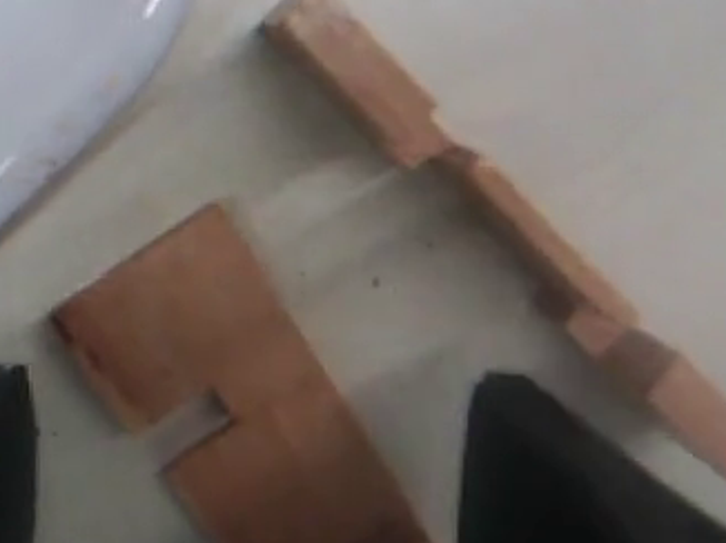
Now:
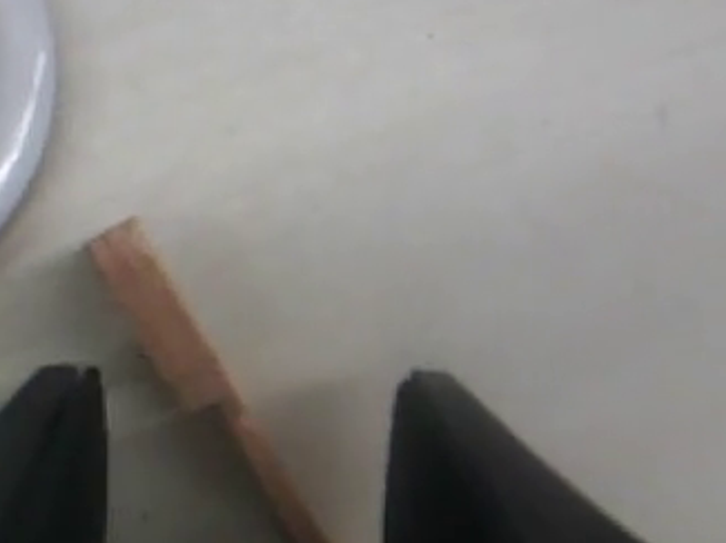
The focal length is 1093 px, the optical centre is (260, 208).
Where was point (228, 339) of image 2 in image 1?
[431, 86]
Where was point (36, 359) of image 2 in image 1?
[242, 146]
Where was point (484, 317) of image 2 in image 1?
[695, 5]
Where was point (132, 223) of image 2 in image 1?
out of view
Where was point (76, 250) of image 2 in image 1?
[257, 26]
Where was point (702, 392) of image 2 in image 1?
out of view
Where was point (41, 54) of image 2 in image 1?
out of view
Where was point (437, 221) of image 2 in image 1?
out of view
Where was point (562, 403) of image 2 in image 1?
out of view
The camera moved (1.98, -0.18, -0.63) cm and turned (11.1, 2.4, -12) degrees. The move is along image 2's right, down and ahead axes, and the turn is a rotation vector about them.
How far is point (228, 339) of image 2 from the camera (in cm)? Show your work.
In image 1: (431, 86)
Lens distortion: small
Corrected for the turn = (431, 86) rotated by (-11.1, -2.4, 12) degrees = (384, 330)
Parallax in x = 384 - 228 = 156 px
Pixels from centre = 384 - 260 = 124 px
Depth = (focal length * move right - pixels from centre * move ahead) / parallax = (1093 * 1.98 - 124 * (-0.63)) / 156 = (2164.14 - (-78.12)) / 156 = 2242.26 / 156 = 14.4 cm
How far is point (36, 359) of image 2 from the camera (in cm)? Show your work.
In image 1: (242, 146)
Lens distortion: small
Corrected for the turn = (242, 146) rotated by (-11.1, -2.4, 12) degrees = (187, 350)
Parallax in x = 187 - 36 = 151 px
Pixels from centre = 187 - 260 = -73 px
Depth = (focal length * move right - pixels from centre * move ahead) / parallax = (1093 * 1.98 - (-73) * (-0.63)) / 151 = (2164.14 - 45.99) / 151 = 2118.15 / 151 = 14.0 cm
